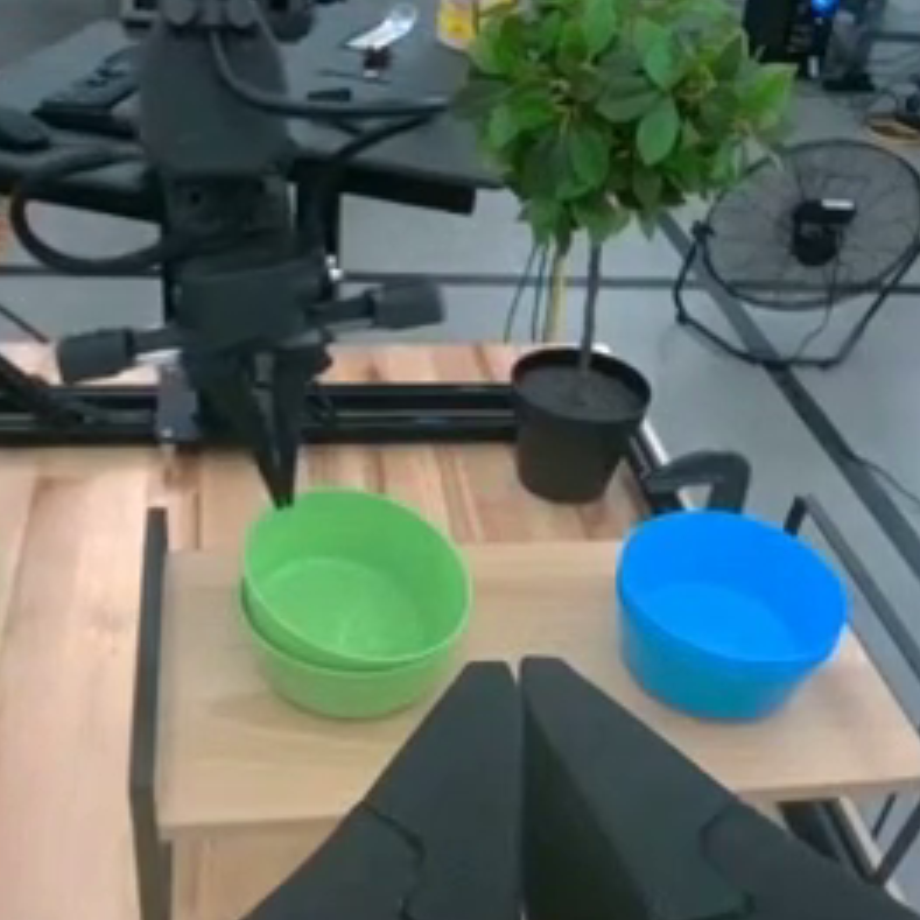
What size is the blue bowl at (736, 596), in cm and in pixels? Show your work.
Physical span ≈ 11.4 cm
Edges: (624, 615), (848, 615)
Span in the image = 848 − 624 = 224 px
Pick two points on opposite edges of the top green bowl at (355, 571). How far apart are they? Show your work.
Physical span ≈ 11.6 cm
Edges: (246, 580), (466, 580)
Span in the image = 466 − 246 = 220 px
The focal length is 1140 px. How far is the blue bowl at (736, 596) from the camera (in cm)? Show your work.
Depth = focal length × physical span ÷ span in the image = 1140 × 11.4 ÷ 224 = 58.0 cm
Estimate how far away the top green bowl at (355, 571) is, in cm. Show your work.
Depth = focal length × physical span ÷ span in the image = 1140 × 11.6 ÷ 220 = 60.1 cm
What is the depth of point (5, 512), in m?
0.904
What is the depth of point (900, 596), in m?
2.206
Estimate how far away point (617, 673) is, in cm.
62.0
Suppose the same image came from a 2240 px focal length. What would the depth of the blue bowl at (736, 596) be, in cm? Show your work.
Depth = focal length × physical span ÷ span in the image = 2240 × 11.4 ÷ 224 = 114.0 cm
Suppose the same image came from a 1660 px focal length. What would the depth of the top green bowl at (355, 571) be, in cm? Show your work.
Depth = focal length × physical span ÷ span in the image = 1660 × 11.6 ÷ 220 = 87.5 cm
